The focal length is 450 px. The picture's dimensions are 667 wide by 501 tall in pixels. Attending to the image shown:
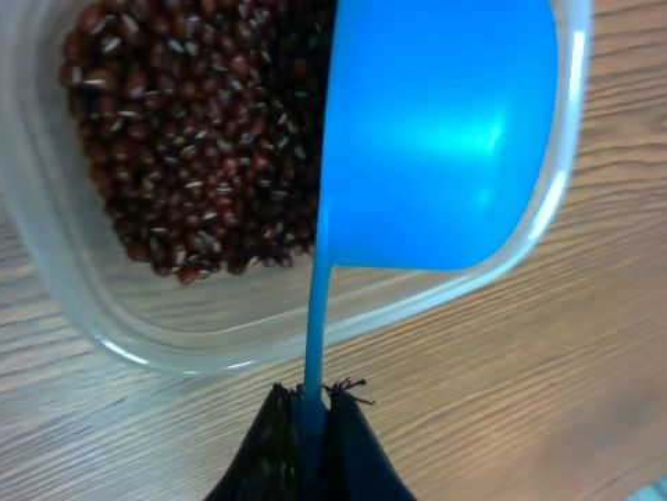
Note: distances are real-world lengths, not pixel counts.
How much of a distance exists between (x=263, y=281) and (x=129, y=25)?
0.120 meters

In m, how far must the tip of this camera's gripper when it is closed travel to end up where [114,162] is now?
0.090

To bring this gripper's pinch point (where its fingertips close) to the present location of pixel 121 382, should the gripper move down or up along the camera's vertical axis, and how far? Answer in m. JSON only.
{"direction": "down", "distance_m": 0.024}

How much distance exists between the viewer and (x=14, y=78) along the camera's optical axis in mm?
141

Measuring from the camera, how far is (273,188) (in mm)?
146

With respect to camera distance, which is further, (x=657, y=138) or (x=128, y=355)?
(x=657, y=138)

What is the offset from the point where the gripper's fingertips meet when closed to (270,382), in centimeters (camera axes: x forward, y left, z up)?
(13.7, 3.0, -3.3)

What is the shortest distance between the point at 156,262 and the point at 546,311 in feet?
0.858

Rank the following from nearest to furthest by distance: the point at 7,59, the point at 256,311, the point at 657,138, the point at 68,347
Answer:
the point at 7,59
the point at 68,347
the point at 256,311
the point at 657,138

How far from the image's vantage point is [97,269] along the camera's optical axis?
0.174 meters

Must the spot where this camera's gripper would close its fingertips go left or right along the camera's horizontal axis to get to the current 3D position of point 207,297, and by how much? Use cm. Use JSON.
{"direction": "left", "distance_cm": 5.3}

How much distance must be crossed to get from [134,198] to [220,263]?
1.32 inches

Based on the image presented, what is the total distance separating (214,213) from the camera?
5.55 inches

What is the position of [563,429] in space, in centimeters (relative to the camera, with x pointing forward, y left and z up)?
(38.1, -19.3, -15.0)

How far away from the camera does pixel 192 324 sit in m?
0.201

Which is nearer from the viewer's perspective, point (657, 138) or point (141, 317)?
point (141, 317)

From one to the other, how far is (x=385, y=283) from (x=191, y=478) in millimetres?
144

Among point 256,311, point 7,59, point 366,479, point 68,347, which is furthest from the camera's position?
point 256,311

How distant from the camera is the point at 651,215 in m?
0.314

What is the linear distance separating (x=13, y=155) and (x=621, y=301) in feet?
1.261

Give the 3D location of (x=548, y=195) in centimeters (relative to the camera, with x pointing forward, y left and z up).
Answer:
(25.9, -12.2, 3.1)

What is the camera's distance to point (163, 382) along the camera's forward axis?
20.6 cm

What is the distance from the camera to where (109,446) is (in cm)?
20.6

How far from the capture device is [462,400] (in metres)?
0.306

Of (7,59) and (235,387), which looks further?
(235,387)

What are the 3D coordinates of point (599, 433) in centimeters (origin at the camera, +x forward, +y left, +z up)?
(41.3, -24.2, -16.6)

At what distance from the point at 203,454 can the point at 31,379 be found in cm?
9.3
